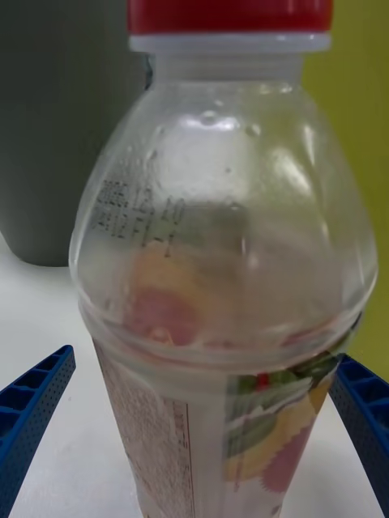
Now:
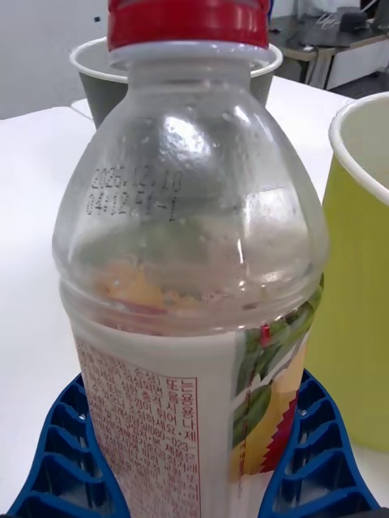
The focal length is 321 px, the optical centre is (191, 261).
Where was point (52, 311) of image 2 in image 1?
out of view
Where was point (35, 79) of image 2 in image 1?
out of view
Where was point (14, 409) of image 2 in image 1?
out of view
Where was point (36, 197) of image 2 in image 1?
out of view
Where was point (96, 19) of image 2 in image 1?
out of view
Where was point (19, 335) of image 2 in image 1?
out of view
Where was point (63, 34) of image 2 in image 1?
out of view
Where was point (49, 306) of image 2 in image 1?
out of view
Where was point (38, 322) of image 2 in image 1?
out of view
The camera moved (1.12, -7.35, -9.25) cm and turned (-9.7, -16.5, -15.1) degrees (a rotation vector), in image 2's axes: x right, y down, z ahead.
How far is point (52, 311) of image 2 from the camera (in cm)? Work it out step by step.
In image 1: out of view, so can't triangulate
Depth by eye ≈ 36.6 cm
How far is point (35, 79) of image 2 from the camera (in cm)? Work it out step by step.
In image 1: out of view, so can't triangulate
Depth by eye ≈ 124.4 cm
